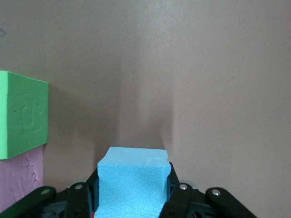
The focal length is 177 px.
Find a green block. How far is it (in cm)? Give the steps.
Location: (22, 114)
Edge pixels: (24, 75), (24, 152)
Span in pixels = 152 - 75 = 77 px
Actual span ~ 6.0 cm
Distance = focal length * actual span / span in pixels = 177 * 6.0 / 77 = 13.8 cm
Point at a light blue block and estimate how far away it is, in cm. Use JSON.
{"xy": [132, 184], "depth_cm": 13.3}
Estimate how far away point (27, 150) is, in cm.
15.2
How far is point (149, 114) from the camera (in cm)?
18.5
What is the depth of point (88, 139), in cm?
18.0
